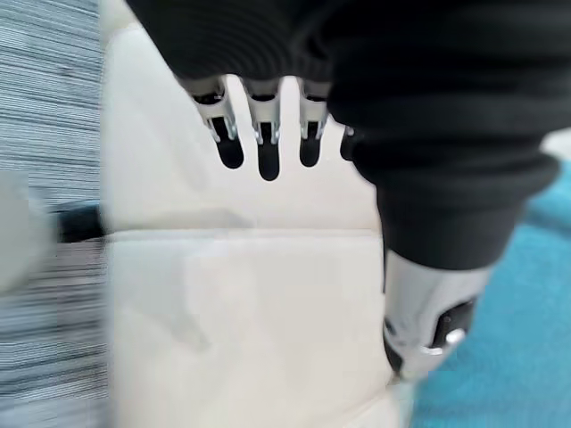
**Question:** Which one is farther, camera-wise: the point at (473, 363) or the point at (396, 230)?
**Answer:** the point at (473, 363)

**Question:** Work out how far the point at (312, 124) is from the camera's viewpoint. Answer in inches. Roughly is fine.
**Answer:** 6 inches

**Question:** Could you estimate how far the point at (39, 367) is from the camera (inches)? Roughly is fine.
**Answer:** 18 inches

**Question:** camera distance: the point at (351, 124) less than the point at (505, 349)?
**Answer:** yes

